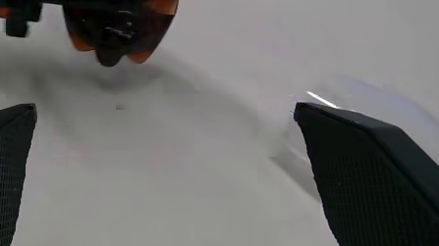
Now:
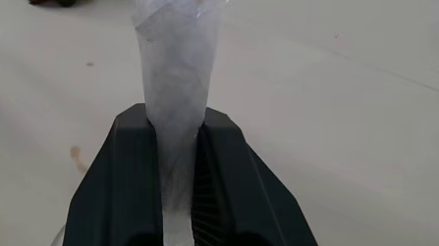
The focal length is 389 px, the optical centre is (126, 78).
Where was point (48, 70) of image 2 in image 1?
hidden
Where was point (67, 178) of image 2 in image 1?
[105, 121]
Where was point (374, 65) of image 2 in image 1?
[295, 54]
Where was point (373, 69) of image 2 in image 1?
[293, 57]
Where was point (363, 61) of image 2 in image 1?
[289, 50]
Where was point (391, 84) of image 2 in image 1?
[301, 70]
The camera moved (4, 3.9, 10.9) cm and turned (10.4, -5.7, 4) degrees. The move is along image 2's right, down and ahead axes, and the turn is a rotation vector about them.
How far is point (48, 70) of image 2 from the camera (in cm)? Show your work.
Same point in image 1: hidden, so can't triangulate
Depth by eye ≈ 23.7 cm
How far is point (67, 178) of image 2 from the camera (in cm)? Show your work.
Same point in image 1: (105, 121)
Lens distortion: small
With the camera's turn undone = (105, 121) rotated by (-10.4, 5.7, -4) degrees = (149, 195)
Shift in x = 149 - 67 = 82 px
Pixels from centre = 149 - 126 = 23 px
Depth = (focal length · move right - pixels from centre · move ahead) / shift = (389 · 4 - 23 · 10.9) / 82 = (1556 - 250.7) / 82 = 1305.3 / 82 = 15.9 cm
